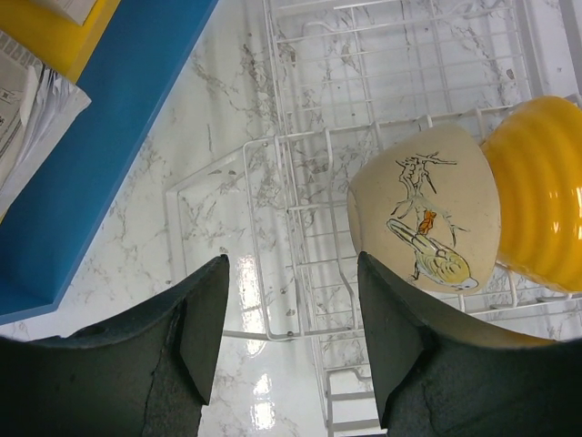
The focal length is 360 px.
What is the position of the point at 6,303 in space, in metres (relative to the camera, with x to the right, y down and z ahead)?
(-0.298, 0.086, 0.363)

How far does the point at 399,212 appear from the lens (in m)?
0.20

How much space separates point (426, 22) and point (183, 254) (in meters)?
0.39

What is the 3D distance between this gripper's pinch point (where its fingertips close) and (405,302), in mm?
64

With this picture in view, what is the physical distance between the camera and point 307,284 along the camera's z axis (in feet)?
1.32

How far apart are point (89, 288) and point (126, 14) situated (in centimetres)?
33.1

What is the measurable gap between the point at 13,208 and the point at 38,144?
8.11 inches

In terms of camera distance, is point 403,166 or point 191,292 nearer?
point 191,292

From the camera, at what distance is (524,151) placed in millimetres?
201

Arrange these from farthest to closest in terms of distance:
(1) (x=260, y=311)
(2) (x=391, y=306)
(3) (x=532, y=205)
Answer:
(1) (x=260, y=311)
(3) (x=532, y=205)
(2) (x=391, y=306)

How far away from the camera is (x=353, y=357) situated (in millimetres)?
393

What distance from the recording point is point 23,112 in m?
0.26

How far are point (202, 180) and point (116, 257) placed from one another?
13.5 centimetres

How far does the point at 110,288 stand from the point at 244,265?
0.528 feet

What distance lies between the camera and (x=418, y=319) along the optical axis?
0.08 meters

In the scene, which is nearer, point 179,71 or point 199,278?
point 199,278

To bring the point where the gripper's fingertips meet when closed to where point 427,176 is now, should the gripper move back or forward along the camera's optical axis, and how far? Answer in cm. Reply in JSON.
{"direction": "forward", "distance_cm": 4.2}

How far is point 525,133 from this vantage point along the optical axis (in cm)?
20.5

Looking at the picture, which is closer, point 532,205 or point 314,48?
point 532,205

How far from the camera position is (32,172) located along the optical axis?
0.28 m

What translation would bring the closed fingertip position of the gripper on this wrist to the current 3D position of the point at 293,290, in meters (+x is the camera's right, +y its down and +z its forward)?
(-0.002, 0.061, 0.254)

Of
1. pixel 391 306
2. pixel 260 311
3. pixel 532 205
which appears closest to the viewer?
pixel 391 306

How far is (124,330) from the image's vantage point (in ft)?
0.25

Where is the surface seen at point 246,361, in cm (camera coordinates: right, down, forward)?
(-5.6, 16.0, 40.0)

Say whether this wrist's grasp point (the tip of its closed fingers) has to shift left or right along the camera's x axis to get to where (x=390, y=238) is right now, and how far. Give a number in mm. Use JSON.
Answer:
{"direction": "right", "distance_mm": 55}

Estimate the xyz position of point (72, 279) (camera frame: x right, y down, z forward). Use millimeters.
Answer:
(-265, 71, 418)

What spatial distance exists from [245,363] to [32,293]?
0.845 ft
